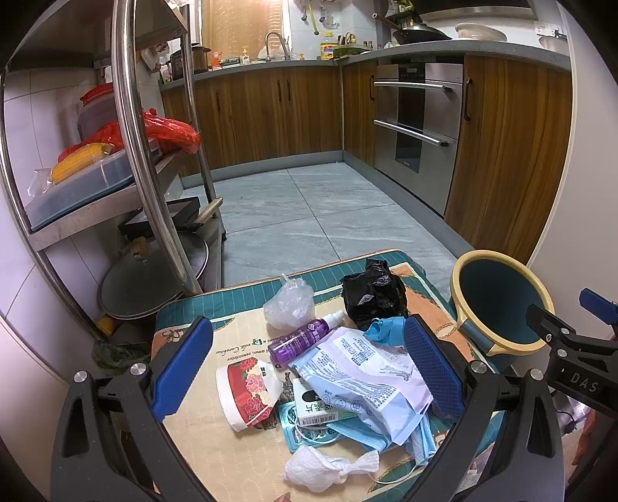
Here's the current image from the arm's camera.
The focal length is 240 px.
Query: Do you see an oven anywhere?
Result: Yes
Query: Where in the image do you see a black bag, and how far from the camera (in cm)? It may not be in the frame, in which case answer 'not visible'.
Result: (x=373, y=294), 31.3 cm
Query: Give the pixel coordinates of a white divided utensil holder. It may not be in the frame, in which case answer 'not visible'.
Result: not visible
Query: What is the distance between the camera and point (x=390, y=178)? [cm] Leave out the unit.
Result: 114.2
Query: Where in the image do you see the purple spray bottle, and how far from the camera (in cm)? It may not be in the frame, in which case answer 'not visible'.
Result: (x=303, y=338), 30.9 cm
Query: Find a blue-white wrapper and give the pixel. It may not be in the frame, in which case answer 'not visible'.
Result: (x=363, y=382)
Query: Point (x=404, y=208) is how far from the camera? [cm] Leave out the unit.
Result: 107.5
